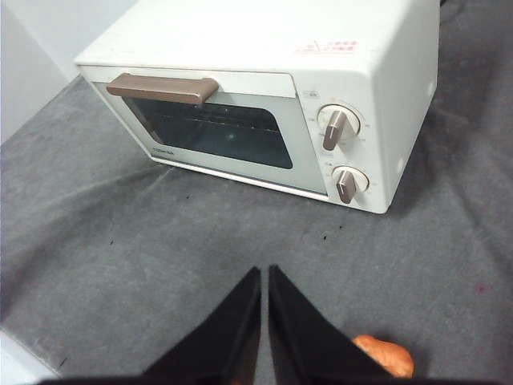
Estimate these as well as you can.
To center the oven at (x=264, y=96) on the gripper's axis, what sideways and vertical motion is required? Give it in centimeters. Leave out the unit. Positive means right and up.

(0.1, 3.5)

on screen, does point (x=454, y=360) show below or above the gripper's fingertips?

below

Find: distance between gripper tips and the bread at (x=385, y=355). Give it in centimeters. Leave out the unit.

22.6

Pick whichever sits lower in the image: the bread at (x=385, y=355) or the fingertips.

the bread at (x=385, y=355)

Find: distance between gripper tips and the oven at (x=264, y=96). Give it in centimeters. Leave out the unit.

22.3

